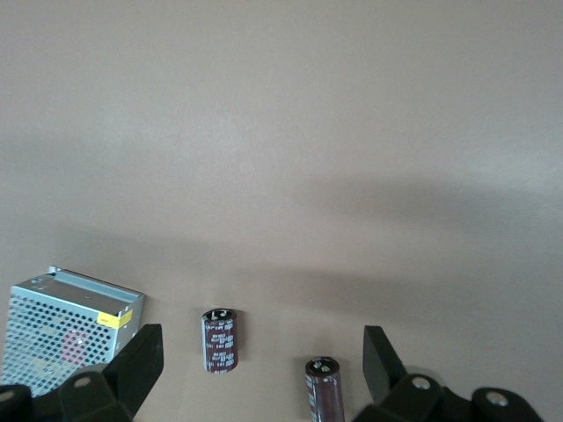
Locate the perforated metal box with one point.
<62, 320>

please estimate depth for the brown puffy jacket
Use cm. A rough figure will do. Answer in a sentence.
This photo doesn't show any brown puffy jacket.

